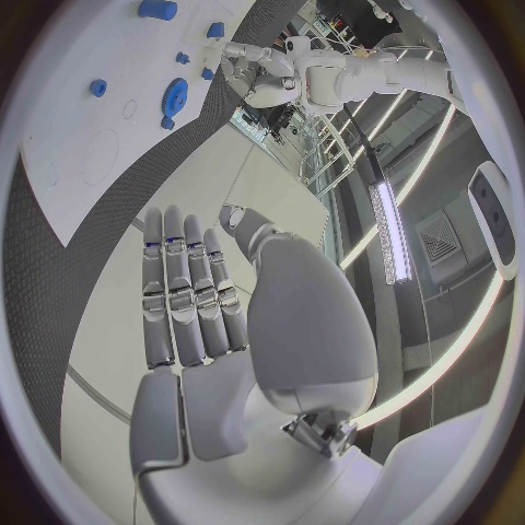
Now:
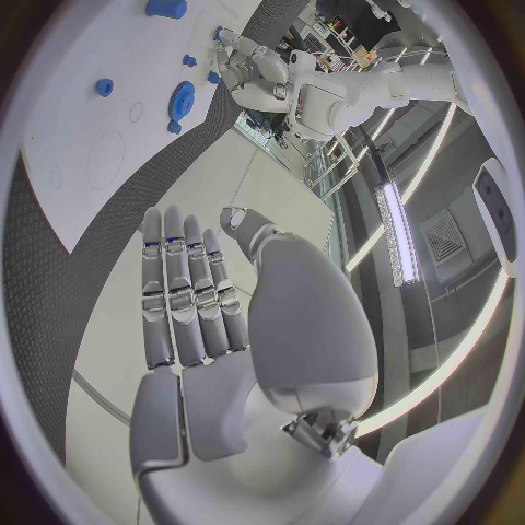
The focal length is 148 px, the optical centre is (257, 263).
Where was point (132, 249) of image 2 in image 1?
[126, 243]
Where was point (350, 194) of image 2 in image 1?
[346, 192]
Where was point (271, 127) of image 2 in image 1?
[268, 123]
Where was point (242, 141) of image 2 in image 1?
[238, 137]
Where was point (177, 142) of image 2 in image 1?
[171, 138]
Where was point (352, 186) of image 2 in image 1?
[348, 184]
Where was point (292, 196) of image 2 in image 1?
[287, 193]
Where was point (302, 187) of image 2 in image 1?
[298, 184]
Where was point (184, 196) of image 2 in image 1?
[179, 191]
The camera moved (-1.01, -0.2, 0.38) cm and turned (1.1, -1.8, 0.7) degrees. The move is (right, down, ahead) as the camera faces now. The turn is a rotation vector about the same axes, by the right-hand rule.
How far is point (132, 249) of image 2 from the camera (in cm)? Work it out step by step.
Match in image 1: (126, 243)
Lens distortion: too large to triangulate
Depth by eye ≈ 71.1 cm
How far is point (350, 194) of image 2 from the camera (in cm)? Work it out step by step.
Match in image 1: (346, 192)
Lens distortion: too large to triangulate
Depth by eye ≈ 271.5 cm
